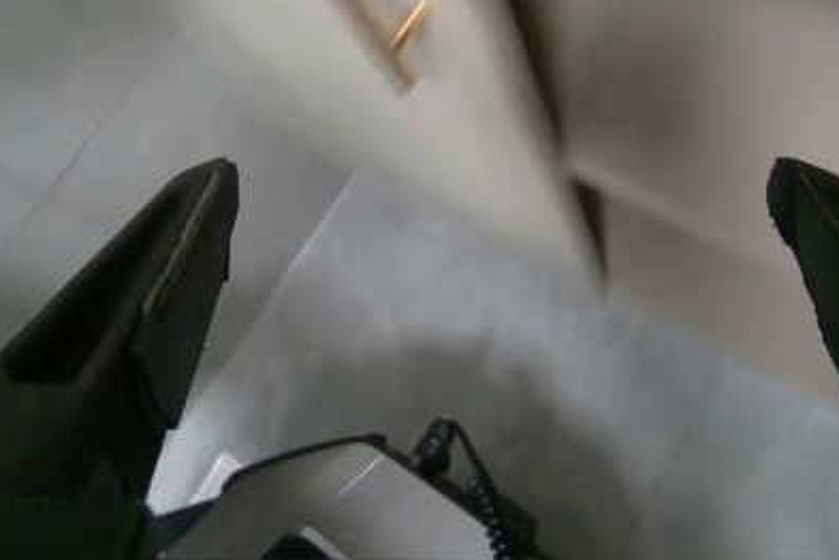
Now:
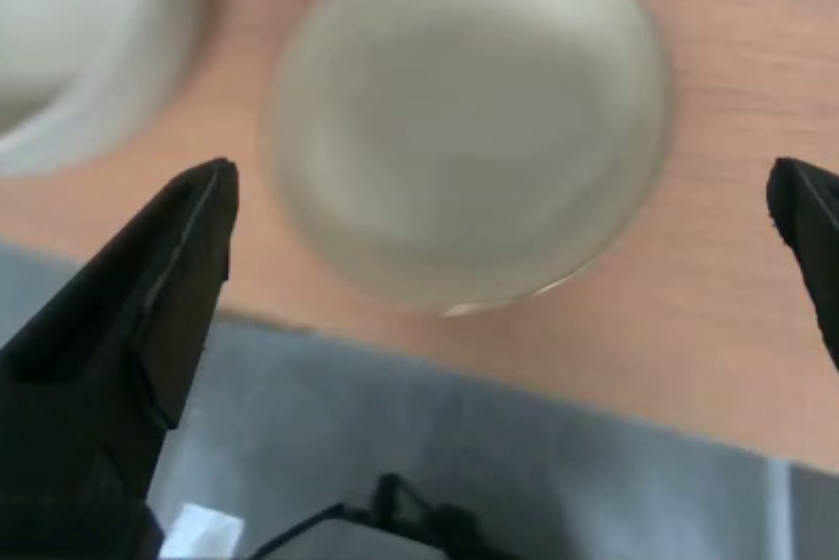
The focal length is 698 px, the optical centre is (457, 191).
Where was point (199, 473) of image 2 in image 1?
[252, 372]
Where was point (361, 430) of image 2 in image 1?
[433, 378]
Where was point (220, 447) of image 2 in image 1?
[281, 351]
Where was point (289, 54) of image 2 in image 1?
out of view
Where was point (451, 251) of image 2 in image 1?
out of view
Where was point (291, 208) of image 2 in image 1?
out of view
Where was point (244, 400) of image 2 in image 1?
[321, 309]
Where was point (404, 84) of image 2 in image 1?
out of view
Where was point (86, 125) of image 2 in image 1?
out of view
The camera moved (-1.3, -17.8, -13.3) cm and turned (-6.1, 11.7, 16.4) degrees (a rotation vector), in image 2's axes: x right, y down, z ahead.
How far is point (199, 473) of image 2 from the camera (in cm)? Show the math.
Same point in image 1: (252, 372)
Lens distortion: small
With the camera's turn undone = (252, 372) rotated by (6.1, -11.7, -16.4) degrees = (149, 379)
Disparity in y = 379 - 473 = -94 px
Pixels from centre = 379 - 191 = 188 px
Depth = (focal length · move down - pixels from centre · move ahead) / disparity = (698 · (-17.8) - 188 · (-13.3)) / (-94) = (-12424.4 - (-2500.4)) / (-94) = -9924 / (-94) = 105.6 cm
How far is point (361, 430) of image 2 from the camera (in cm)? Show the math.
Same point in image 1: (433, 378)
Lens distortion: small
With the camera's turn undone = (433, 378) rotated by (6.1, -11.7, -16.4) degrees = (335, 323)
Disparity in y = 323 - 430 = -107 px
Pixels from centre = 323 - 191 = 132 px
Depth = (focal length · move down - pixels from centre · move ahead) / disparity = (698 · (-17.8) - 132 · (-13.3)) / (-107) = (-12424.4 - (-1755.6)) / (-107) = -10668.8 / (-107) = 99.7 cm
